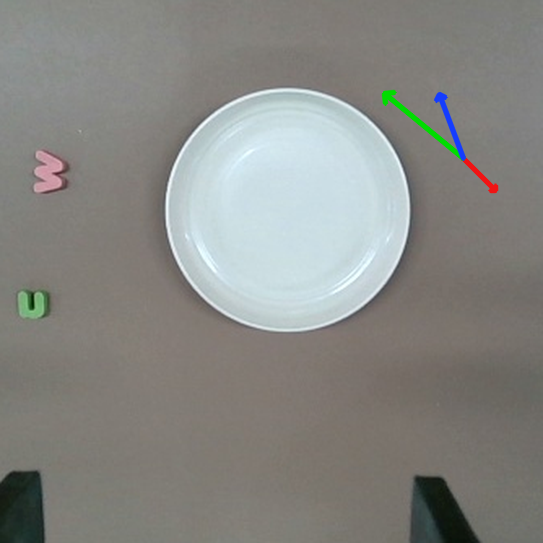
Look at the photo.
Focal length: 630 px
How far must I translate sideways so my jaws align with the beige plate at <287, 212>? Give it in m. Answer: 0.025 m to the right
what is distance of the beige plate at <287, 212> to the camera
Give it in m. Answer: 0.529 m
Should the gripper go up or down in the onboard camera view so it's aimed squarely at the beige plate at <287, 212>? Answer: up
